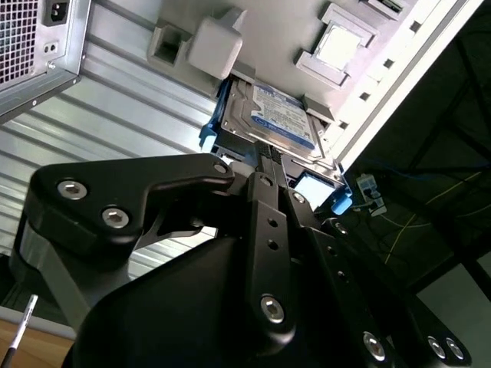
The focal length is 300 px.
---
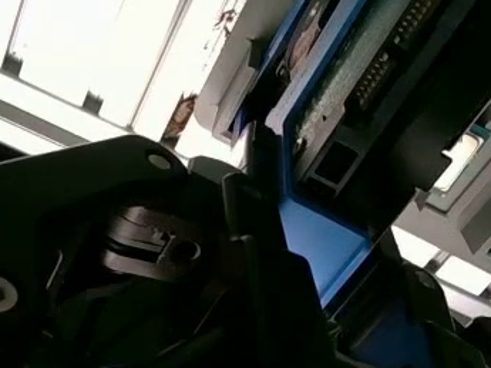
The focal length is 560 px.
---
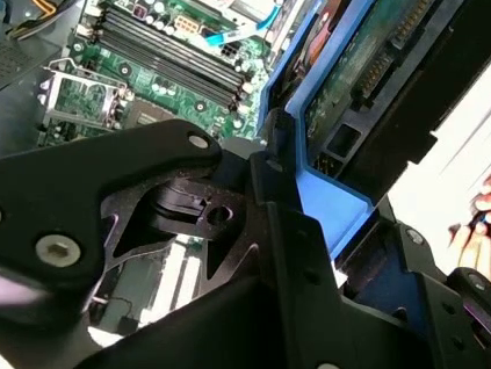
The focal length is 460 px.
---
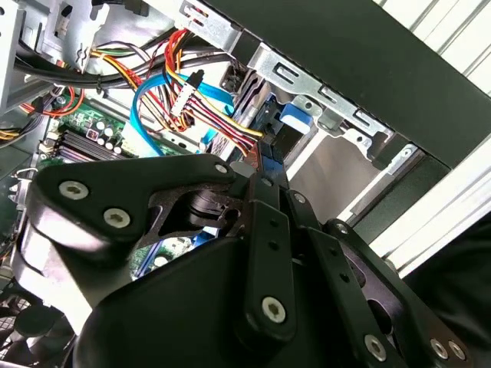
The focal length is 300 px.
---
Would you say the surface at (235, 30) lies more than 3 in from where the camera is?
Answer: Yes.
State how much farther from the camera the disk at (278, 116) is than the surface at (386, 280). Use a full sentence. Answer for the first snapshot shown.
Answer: The extra depth of the disk at (278, 116) over the surface at (386, 280) is 6.4 in.
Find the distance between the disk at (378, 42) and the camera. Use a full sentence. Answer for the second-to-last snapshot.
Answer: Relative to the camera, the disk at (378, 42) sits at a depth of 4.8 in.
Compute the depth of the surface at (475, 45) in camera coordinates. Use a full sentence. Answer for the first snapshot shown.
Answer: The surface at (475, 45) is at a depth of 40.8 in.
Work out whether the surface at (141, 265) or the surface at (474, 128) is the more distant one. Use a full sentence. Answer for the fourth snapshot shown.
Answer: Between the surface at (474, 128) and the surface at (141, 265), the one that lies farther from the camera is the surface at (141, 265).
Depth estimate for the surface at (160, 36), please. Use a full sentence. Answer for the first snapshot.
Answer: In camera coordinates, the surface at (160, 36) has a depth of 10.9 in.
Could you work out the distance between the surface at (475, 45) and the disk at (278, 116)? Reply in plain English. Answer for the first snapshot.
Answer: Straight-line distance, the surface at (475, 45) to the disk at (278, 116): 45.9 in.
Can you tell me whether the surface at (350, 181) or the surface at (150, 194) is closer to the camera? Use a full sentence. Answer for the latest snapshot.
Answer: The surface at (350, 181) and the surface at (150, 194) differ in depth, and the closer of them is the surface at (150, 194).
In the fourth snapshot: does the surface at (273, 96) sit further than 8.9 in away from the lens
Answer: No.
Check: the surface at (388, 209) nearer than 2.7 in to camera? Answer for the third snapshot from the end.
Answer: No.
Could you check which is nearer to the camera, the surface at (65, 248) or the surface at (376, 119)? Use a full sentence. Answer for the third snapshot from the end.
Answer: Comparing the surface at (65, 248) and the surface at (376, 119), the smaller distance from the camera belongs to the surface at (65, 248).
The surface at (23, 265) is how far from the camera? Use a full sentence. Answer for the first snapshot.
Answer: The camera's distance to the surface at (23, 265) comes out to 3.1 in.
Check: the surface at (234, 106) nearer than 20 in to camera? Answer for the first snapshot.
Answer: Yes.
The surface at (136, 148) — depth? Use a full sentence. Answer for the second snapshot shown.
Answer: The camera sees the surface at (136, 148) at a depth of 4.4 in.
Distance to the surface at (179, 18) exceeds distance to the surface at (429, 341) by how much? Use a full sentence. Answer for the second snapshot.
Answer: Along the viewing axis, the surface at (179, 18) lies beyond the surface at (429, 341) by 6.2 in.
